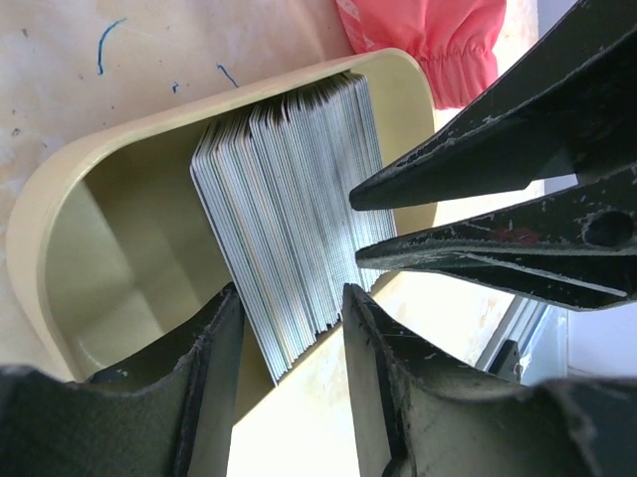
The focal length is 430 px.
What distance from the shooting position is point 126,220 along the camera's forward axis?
0.149m

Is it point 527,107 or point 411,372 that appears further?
point 527,107

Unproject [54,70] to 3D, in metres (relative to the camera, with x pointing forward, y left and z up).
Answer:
(0.126, 0.081, 0.052)

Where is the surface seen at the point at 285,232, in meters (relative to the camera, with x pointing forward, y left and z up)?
(0.151, 0.012, 0.002)

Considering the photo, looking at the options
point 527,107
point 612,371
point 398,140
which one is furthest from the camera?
point 612,371

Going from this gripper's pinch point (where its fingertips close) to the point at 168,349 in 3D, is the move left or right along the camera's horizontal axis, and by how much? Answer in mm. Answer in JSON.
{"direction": "left", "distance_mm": 22}

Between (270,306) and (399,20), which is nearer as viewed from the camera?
(270,306)

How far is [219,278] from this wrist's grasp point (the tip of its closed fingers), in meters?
0.048

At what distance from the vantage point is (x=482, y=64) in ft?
0.617

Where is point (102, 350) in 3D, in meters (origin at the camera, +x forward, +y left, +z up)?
(0.148, 0.077, -0.040)

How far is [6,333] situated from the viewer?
0.126m

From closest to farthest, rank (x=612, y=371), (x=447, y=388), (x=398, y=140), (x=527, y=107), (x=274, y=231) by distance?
(x=447, y=388)
(x=527, y=107)
(x=274, y=231)
(x=398, y=140)
(x=612, y=371)

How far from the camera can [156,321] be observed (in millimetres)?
164

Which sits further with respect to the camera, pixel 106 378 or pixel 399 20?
pixel 399 20

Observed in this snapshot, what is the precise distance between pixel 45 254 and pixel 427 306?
0.289 m

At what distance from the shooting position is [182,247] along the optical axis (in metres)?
0.167

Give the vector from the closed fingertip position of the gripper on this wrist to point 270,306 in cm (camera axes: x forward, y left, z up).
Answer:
(0.2, 0.8, -0.5)

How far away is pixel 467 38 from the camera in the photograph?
7.27 inches

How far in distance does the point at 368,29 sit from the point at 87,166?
15.5cm

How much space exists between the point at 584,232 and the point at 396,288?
20.7 cm

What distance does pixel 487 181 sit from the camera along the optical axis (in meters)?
0.149

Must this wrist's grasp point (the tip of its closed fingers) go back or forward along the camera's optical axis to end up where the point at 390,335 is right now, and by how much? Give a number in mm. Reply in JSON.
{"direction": "back", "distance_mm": 51}

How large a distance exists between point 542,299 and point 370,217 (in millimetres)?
71

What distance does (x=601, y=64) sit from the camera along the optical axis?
9.9cm

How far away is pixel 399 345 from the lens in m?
0.092

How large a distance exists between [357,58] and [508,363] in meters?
0.410

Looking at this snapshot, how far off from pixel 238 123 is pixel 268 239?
0.130 feet
